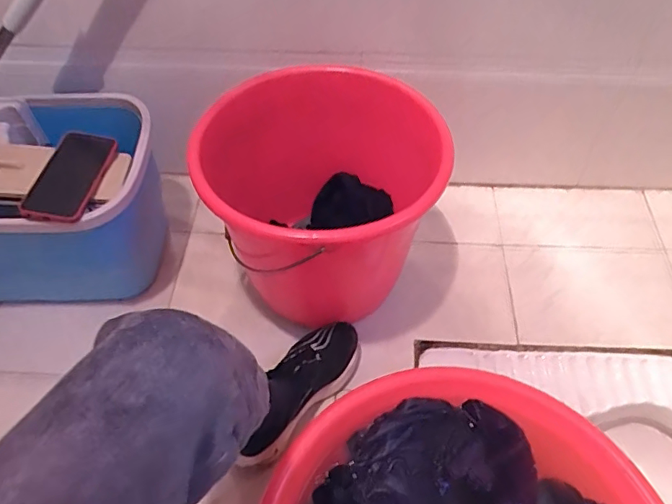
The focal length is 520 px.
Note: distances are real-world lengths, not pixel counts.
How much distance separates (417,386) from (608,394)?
0.38 m

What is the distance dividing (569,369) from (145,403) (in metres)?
0.76

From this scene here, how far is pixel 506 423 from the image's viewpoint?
2.195 feet

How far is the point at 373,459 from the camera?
2.165 ft

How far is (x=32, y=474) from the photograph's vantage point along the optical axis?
0.31 m

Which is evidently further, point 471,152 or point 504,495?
point 471,152

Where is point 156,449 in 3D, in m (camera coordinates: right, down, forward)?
(-0.113, 0.125, 0.325)

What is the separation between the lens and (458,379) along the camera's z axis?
2.274ft

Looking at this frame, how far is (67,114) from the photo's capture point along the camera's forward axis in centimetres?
89.6

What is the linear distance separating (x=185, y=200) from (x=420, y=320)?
53.9 cm

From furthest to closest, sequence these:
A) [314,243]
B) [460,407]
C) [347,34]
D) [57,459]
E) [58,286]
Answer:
[347,34] → [58,286] → [460,407] → [314,243] → [57,459]

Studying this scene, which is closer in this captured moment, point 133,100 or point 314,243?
point 314,243

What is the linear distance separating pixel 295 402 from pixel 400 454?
167 millimetres

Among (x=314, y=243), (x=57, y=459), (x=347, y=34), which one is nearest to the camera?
(x=57, y=459)

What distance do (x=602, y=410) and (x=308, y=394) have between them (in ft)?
1.57

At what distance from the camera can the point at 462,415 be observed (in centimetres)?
68.3

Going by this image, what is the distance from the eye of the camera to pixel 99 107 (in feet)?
2.91

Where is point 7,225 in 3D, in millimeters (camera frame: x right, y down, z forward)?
(-459, -37, 720)

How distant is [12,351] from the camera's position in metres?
0.90

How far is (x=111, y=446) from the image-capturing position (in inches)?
12.49

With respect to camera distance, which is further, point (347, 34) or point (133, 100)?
point (347, 34)

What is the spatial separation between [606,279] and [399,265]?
42.1 centimetres

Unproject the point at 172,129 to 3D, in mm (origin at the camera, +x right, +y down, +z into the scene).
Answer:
(-337, -252, 1065)
